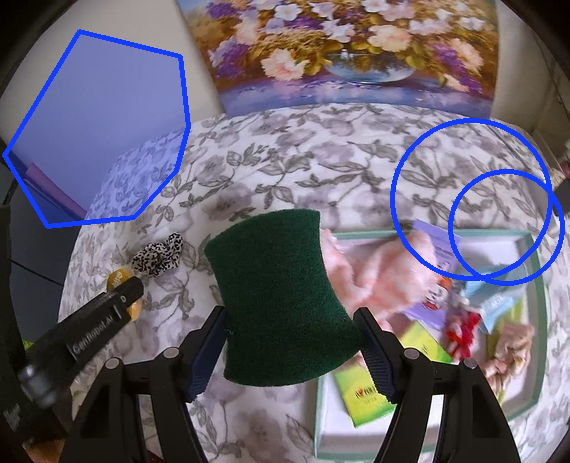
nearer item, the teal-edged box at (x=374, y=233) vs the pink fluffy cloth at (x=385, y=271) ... The pink fluffy cloth
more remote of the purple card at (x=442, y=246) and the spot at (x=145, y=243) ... The spot at (x=145, y=243)
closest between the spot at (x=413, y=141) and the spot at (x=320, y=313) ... The spot at (x=320, y=313)
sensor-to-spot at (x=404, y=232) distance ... 204 mm
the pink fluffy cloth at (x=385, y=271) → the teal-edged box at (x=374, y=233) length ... 49 mm
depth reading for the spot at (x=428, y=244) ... 169 mm
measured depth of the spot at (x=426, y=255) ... 164 mm
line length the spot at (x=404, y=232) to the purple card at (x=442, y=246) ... 44 mm
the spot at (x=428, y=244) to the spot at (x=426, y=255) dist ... 12 mm
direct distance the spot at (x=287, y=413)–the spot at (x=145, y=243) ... 324 mm
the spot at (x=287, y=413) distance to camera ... 186 mm
